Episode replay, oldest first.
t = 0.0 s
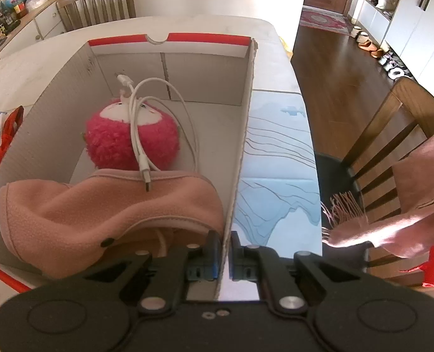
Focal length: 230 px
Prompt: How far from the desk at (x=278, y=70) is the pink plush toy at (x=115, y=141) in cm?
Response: around 28.5 cm

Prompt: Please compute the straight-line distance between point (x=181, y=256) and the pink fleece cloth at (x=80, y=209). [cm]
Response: around 10.7 cm

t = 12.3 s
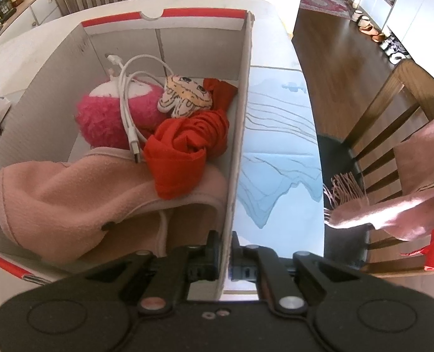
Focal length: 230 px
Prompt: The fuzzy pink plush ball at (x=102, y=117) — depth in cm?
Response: around 17.9 cm

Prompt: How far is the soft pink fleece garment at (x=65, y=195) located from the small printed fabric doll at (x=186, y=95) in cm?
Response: around 13.5 cm

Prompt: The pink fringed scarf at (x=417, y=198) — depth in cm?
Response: around 31.3 cm

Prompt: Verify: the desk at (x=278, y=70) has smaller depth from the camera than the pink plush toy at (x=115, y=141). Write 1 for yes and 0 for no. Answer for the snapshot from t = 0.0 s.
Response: 0

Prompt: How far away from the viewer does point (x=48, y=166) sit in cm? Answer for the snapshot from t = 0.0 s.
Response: around 21.0 cm

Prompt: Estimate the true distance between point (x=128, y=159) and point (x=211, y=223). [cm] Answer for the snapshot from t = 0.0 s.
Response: around 9.4 cm

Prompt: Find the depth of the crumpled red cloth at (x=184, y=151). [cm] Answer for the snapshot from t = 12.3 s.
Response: around 15.4 cm

